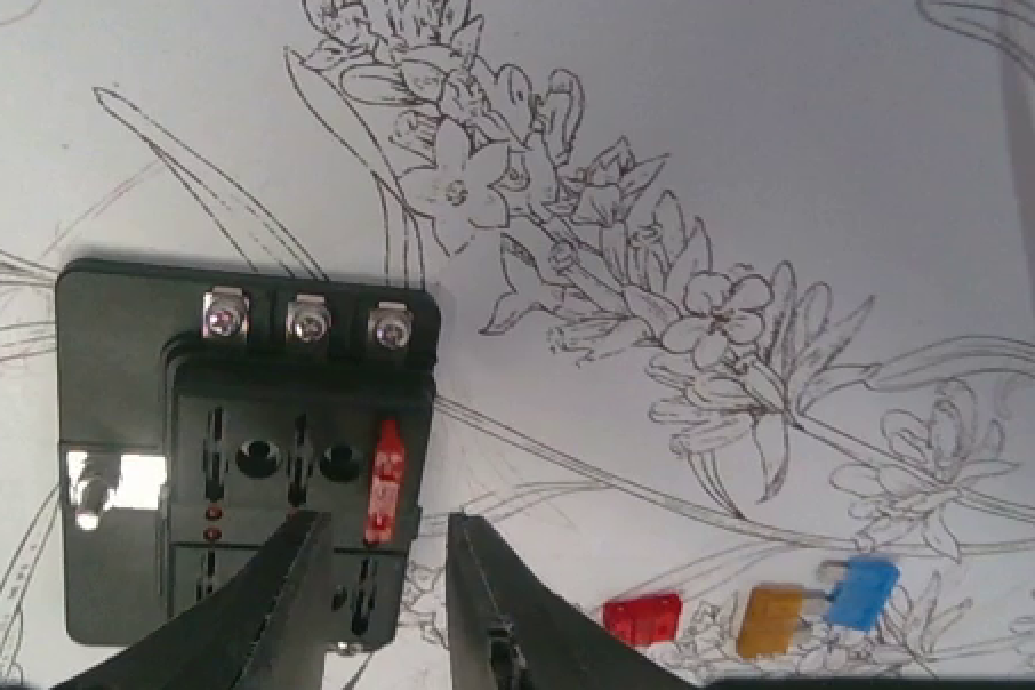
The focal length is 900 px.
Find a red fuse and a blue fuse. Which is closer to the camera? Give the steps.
Red fuse: pixel (387, 471), depth: about 16.5 cm
Blue fuse: pixel (869, 579), depth: about 21.9 cm
Comparison: 16.5 < 21.9
Closer to the camera: red fuse
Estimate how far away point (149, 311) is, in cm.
16.2
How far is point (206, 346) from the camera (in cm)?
16.2
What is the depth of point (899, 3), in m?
0.160
